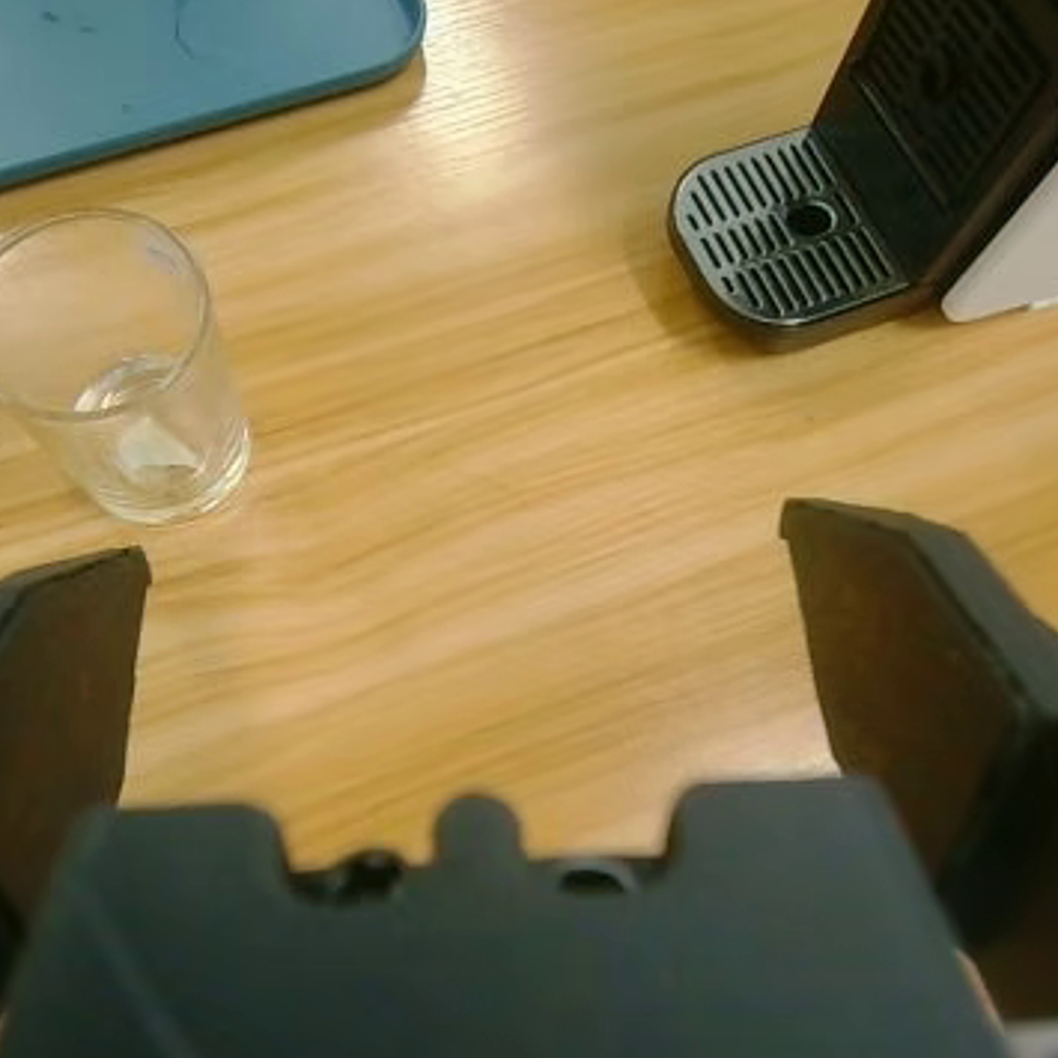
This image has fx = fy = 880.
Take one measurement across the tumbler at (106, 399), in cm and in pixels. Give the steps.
Real span ≈ 10.0 cm
Opposite edges: (57, 219), (141, 523)
Span in the image = √((141 − 57)² + (523 − 219)²) = 315 px
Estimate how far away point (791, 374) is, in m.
0.356
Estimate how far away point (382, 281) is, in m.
0.361
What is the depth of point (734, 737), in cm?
31.1
